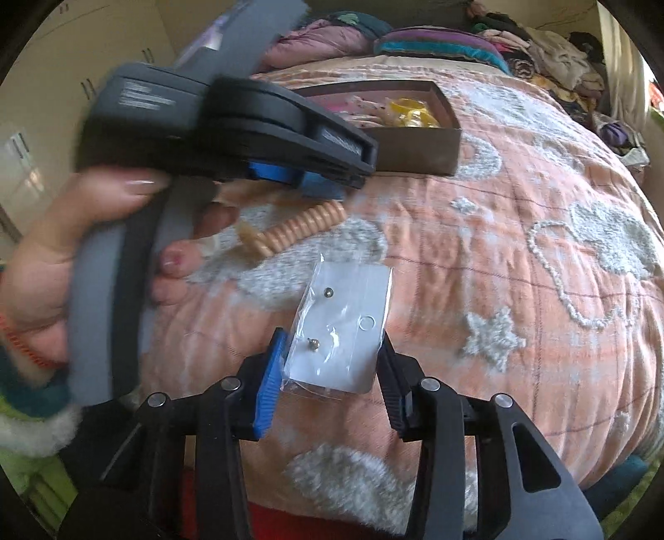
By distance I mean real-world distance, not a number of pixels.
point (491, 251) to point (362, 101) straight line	184 mm
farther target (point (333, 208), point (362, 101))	Point (362, 101)
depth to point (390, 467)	90 mm
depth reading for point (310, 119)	81 mm
